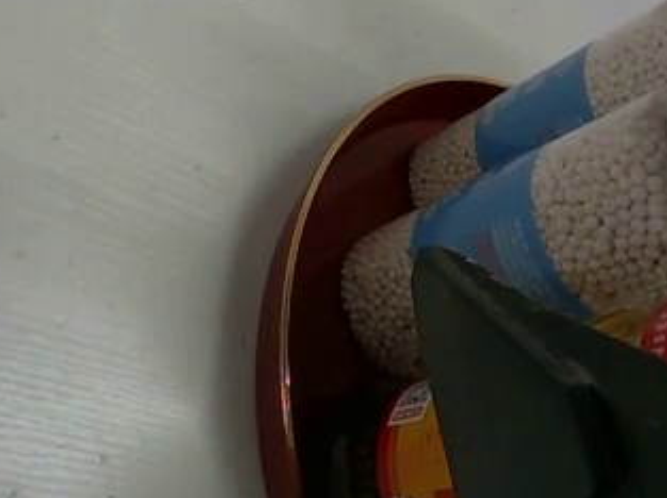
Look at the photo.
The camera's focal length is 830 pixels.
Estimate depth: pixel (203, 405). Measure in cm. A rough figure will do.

26 cm.

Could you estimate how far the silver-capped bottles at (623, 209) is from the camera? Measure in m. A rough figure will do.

0.23 m.

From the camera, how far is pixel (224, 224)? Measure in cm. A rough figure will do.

29 cm.

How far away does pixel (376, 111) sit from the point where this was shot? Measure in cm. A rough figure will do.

33 cm.

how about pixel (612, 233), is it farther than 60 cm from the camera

No.

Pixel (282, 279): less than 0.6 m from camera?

Yes.

